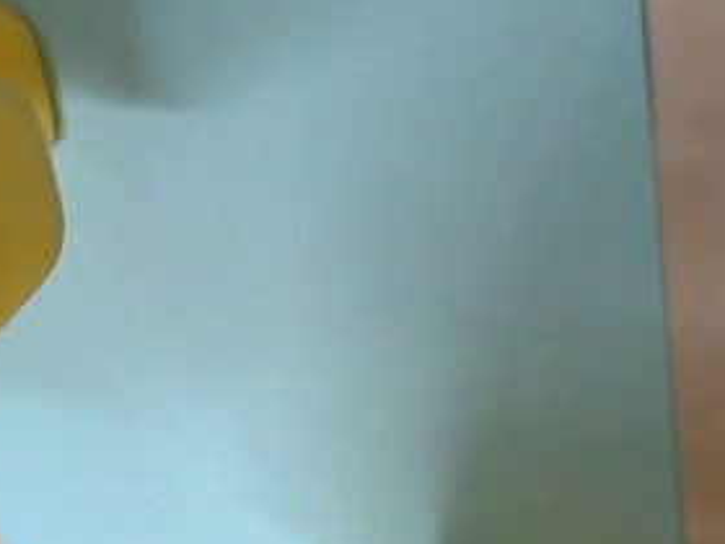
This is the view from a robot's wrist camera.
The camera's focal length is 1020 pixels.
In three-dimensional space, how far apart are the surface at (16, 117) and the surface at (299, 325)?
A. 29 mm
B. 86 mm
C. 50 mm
A

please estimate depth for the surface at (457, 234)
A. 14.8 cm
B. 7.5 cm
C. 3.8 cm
B

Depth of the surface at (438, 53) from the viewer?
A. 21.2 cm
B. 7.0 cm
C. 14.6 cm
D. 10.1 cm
B

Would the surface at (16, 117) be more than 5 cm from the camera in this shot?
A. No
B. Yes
B

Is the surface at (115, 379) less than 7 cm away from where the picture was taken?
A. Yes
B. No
B

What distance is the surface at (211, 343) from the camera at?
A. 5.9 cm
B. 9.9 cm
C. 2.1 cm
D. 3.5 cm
B

